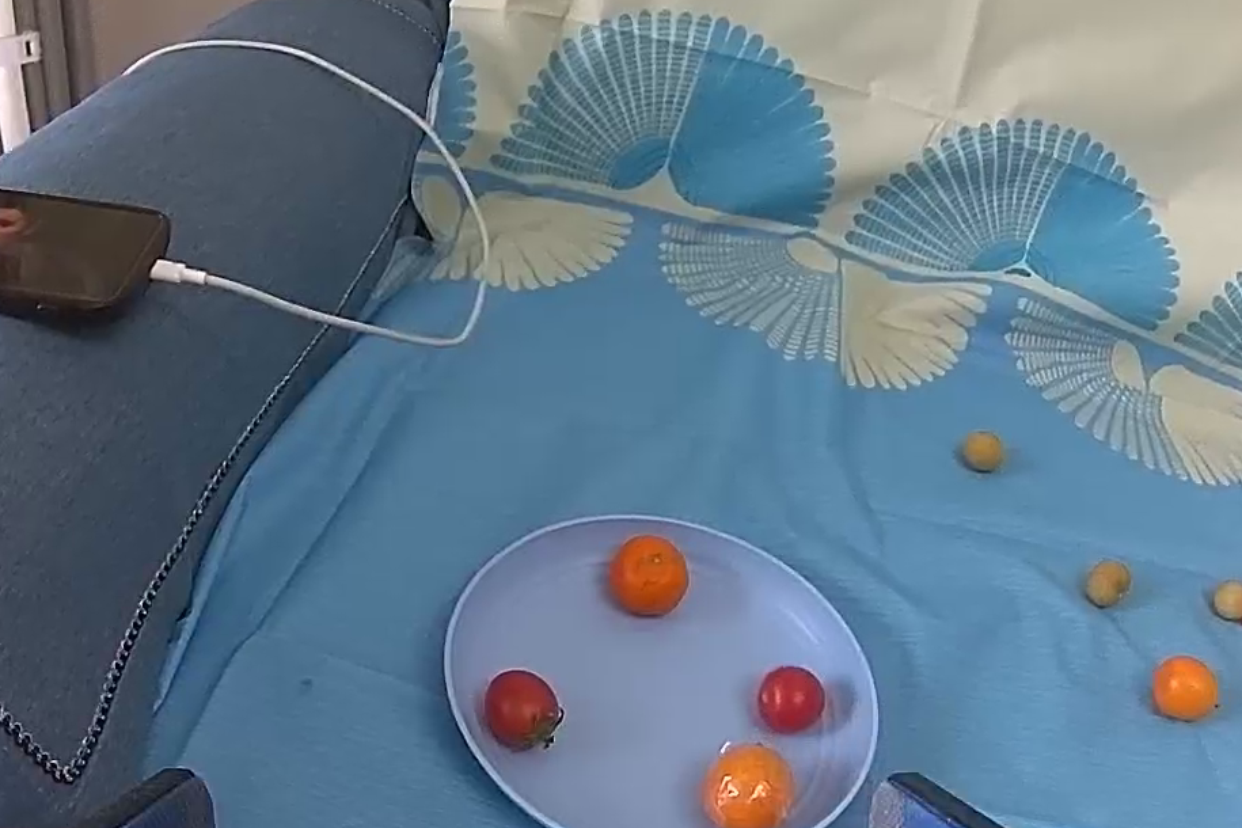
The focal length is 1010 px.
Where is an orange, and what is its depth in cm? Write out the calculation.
Location: (747, 783)
Endpoints: (702, 789), (794, 789)
Size in pixels = 794 - 702 = 92 px
Real size ≈ 3.7 cm
Distance from the camera = focal length · real size / size in pixels = 1010 · 3.7 / 92 = 40.6 cm
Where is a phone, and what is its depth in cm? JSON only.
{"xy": [7, 251], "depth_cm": 35.9}
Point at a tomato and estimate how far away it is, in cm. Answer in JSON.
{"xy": [520, 710], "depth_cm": 41.1}
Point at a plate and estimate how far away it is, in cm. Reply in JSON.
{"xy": [656, 692], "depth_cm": 45.3}
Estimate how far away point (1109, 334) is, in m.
0.698
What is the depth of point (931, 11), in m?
0.641
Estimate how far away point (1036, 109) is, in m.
0.662
